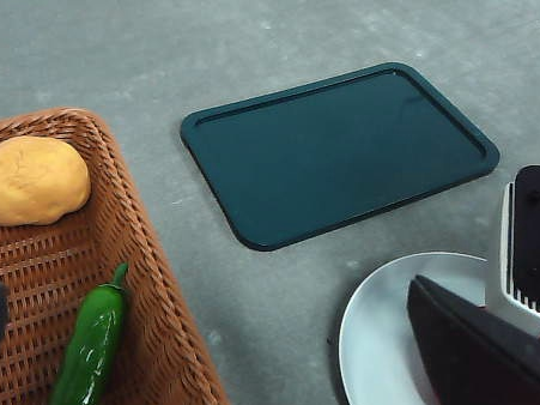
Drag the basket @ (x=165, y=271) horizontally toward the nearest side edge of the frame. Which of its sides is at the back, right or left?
Right
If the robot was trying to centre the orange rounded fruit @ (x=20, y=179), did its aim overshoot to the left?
No
